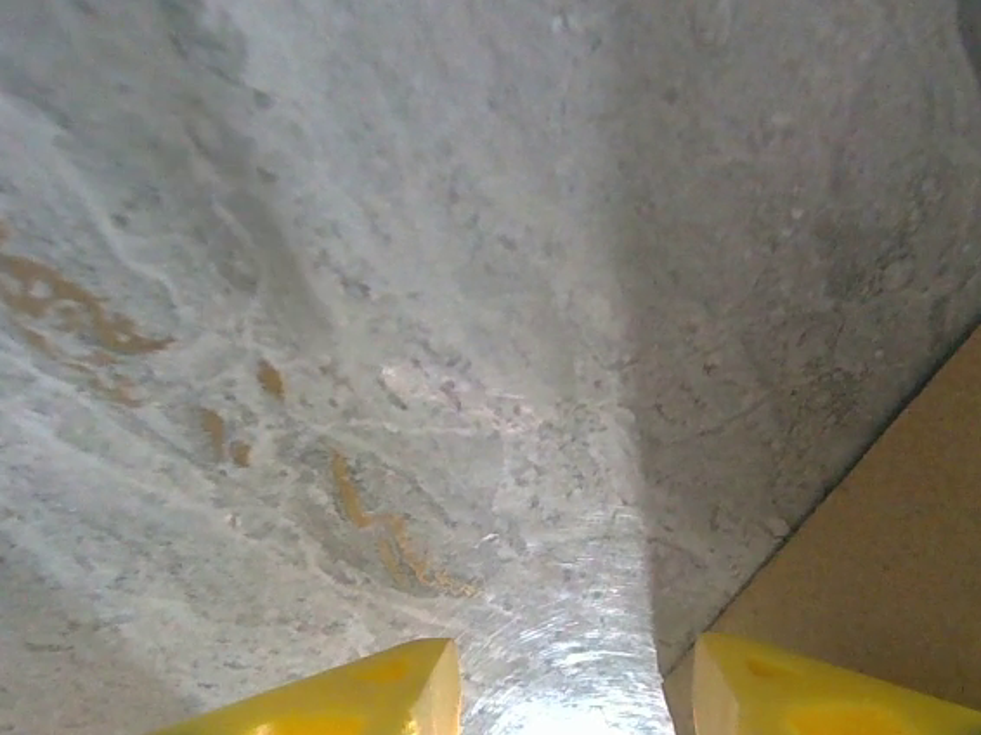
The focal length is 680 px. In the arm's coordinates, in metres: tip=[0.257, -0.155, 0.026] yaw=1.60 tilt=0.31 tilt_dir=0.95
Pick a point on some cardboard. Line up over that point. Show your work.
Cardboard: at (945, 576)
Going straight down, the gripper lands at: (549, 590)
Offset right in the image ≈ 0.045 m
Offset up in the image ≈ 0.019 m
Image right, in the arm's axes = (cos(yaw), sin(yaw)) = (cos(1.60), sin(1.60)) = (-0.029, 1.000)
Image up, in the arm's axes = (-sin(yaw), cos(yaw)) = (-1.000, -0.029)
Move = offset right × image right + offset up × image up = 0.045 × (-0.029, 1.000) + 0.019 × (-1.000, -0.029) = (-0.020, 0.044) m
New position = tip + move = (0.257, -0.155) + (-0.020, 0.044) = (0.237, -0.111) m
Distance to move = √((-0.020)² + 0.044²) = 0.048 m
Lined up to begin with (within 0.02 m)? 0.048 ≥ 0.02, so no
